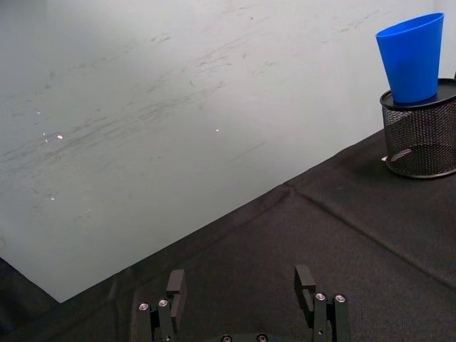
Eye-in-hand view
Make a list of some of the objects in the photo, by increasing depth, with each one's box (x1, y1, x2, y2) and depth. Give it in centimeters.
- blue plastic cup: [376, 13, 444, 103]; 29.1 cm
- black mesh basket: [380, 79, 456, 178]; 31.9 cm

